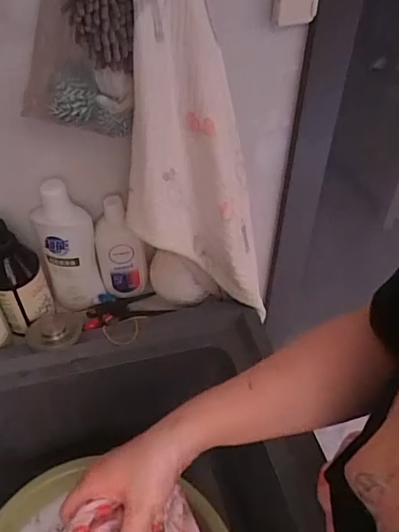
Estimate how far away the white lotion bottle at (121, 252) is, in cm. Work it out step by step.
Edges: (106, 196), (131, 297)
Physical span ~ 16.0 cm
Apparent span = sqrt((131 - 106)**2 + (297 - 196)**2) = 104 px
Focal length ~ 480 px
Depth = focal length * physical span / apparent span = 480 * 16.0 / 104 = 73.8 cm
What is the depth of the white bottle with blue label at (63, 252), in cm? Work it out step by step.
Edges: (47, 179), (88, 308)
Physical span ~ 20.7 cm
Apparent span = sqrt((88 - 47)**2 + (308 - 179)**2) = 135 px
Depth = focal length * physical span / apparent span = 480 * 20.7 / 135 = 73.6 cm
